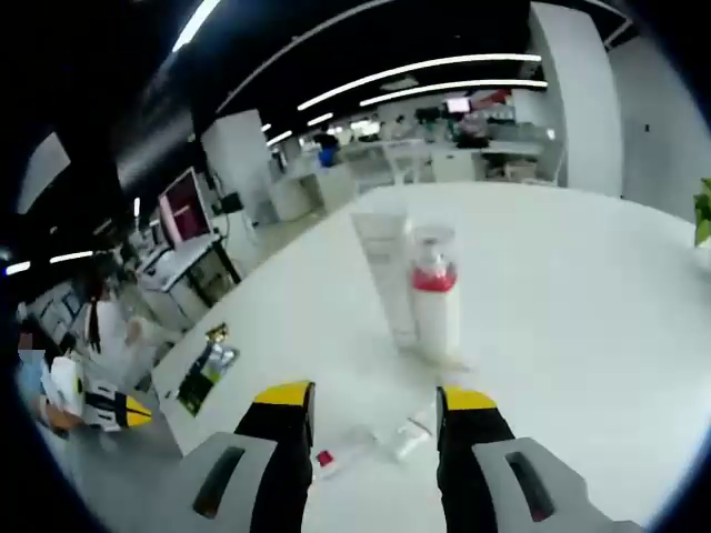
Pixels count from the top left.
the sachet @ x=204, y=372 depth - 33.2 cm
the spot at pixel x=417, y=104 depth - 353.6 cm
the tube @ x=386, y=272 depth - 23.7 cm
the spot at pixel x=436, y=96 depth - 334.6 cm
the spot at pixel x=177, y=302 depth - 130.2 cm
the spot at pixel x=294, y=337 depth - 37.1 cm
